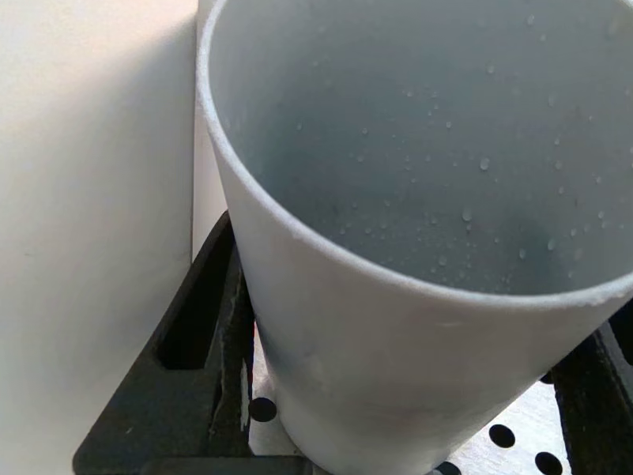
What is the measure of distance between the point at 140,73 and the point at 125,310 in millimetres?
45

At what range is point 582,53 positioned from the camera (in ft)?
0.294

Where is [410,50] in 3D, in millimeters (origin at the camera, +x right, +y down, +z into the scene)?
(20, -39, 107)

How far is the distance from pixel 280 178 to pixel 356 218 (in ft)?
0.096

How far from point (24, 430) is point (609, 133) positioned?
0.119 meters

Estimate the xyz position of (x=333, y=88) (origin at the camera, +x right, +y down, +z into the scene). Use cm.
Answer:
(0.4, -3.2, 11.0)

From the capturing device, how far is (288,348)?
8.1 centimetres

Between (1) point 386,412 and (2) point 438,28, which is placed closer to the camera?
(1) point 386,412

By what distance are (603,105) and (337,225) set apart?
2.76 inches

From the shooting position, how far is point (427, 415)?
8.1 centimetres

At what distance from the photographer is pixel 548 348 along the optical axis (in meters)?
0.063

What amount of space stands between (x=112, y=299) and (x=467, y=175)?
0.081m

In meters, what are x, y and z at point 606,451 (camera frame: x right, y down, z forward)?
(0.043, 0.032, 0.074)

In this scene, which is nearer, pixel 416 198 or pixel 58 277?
pixel 58 277

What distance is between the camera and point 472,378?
6.7 centimetres

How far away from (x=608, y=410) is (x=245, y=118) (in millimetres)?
75

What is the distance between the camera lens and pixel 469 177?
121 mm

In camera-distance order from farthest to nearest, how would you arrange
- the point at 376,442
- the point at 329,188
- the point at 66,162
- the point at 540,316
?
the point at 329,188, the point at 376,442, the point at 66,162, the point at 540,316

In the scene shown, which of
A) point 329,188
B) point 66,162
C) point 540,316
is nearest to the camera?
point 540,316

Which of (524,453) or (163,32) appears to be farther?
(524,453)

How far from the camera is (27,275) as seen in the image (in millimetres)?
80

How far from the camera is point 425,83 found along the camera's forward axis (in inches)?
4.40

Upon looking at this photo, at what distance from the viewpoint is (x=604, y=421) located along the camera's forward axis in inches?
2.95
